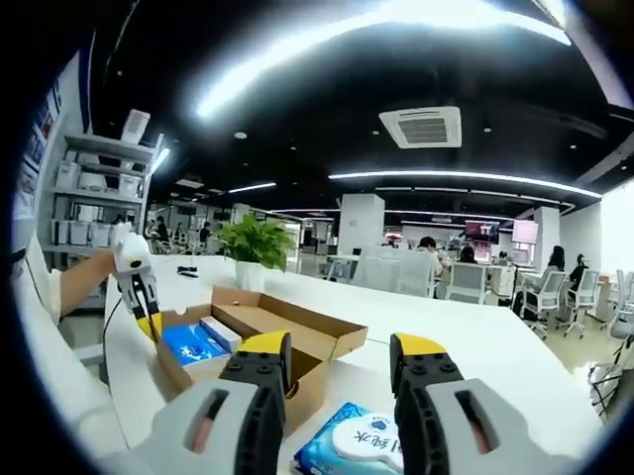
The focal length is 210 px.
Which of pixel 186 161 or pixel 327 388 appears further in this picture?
pixel 186 161

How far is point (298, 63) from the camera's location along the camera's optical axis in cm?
153.0

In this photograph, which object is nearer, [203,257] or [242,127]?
[203,257]

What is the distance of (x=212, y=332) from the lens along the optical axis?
0.32 meters

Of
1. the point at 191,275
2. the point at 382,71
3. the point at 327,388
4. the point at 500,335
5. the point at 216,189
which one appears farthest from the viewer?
the point at 216,189

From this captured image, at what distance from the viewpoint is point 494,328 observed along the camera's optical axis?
0.53 metres

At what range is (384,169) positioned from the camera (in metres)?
3.91

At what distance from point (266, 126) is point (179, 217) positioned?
391.6 centimetres

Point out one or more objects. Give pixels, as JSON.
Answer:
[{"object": "wet-wipe pack", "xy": [352, 445]}]

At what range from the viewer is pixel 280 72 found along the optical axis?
1655mm

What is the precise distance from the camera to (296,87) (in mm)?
1911

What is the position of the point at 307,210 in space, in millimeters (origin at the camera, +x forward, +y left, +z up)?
(5417, 685, 816)

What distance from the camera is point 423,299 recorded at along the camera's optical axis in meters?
0.98

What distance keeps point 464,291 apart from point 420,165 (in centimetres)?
239.5

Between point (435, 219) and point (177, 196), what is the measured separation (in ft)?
22.87

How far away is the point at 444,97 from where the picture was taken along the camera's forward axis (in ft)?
5.43

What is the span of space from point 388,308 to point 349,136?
281.2 centimetres

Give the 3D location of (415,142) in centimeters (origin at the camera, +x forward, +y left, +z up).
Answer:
(255.4, -115.3, 138.9)
